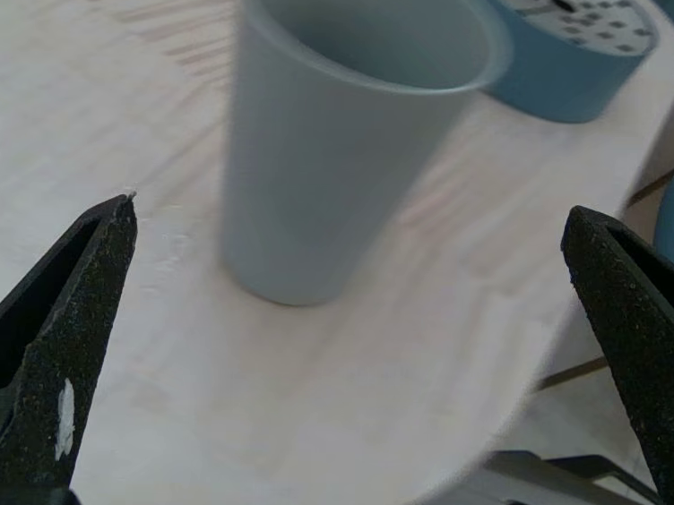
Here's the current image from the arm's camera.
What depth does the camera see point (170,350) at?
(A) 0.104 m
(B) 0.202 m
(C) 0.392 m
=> (B) 0.202 m
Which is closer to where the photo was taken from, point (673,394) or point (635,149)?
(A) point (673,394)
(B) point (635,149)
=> (A) point (673,394)
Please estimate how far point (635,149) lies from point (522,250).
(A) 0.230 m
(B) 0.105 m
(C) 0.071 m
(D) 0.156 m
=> (D) 0.156 m
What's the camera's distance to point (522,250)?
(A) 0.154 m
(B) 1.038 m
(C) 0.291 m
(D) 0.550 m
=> (C) 0.291 m
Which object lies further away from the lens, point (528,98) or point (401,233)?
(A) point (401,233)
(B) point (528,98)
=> (B) point (528,98)
